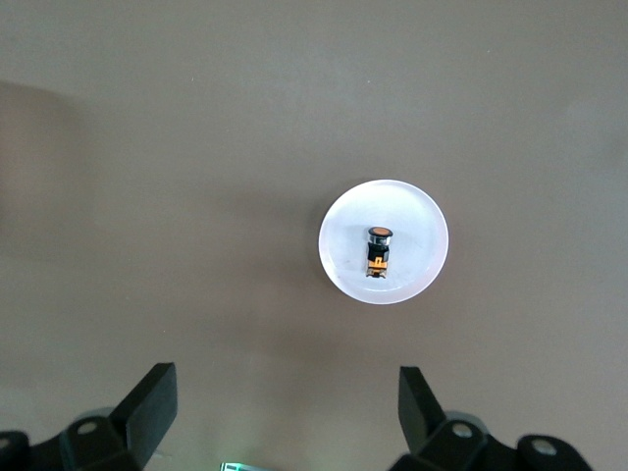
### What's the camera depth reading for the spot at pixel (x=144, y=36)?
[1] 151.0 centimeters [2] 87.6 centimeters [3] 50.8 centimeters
[3] 50.8 centimeters

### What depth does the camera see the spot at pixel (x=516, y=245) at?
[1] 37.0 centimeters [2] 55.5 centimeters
[2] 55.5 centimeters

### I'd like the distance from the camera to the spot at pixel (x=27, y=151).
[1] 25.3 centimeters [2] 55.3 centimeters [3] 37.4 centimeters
[2] 55.3 centimeters

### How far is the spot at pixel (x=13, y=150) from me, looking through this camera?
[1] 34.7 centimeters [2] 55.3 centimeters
[2] 55.3 centimeters

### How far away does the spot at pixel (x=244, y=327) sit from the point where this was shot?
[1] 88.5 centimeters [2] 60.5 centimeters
[2] 60.5 centimeters

